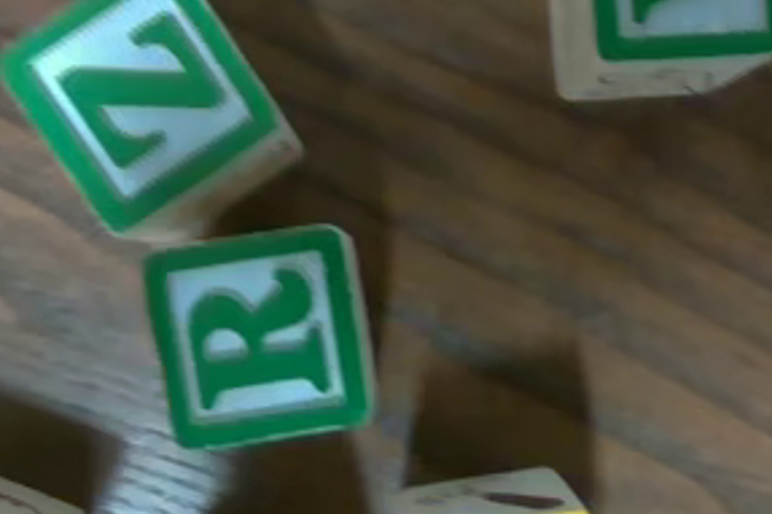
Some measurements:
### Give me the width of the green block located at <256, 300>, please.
The green block located at <256, 300>: about 0.030 meters.

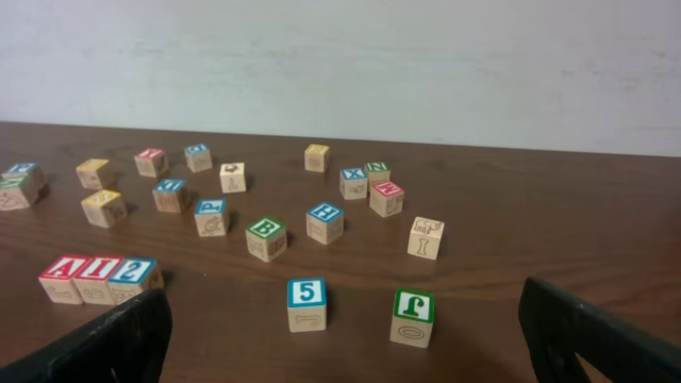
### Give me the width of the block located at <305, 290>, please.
The block located at <305, 290>: about 0.029 meters.

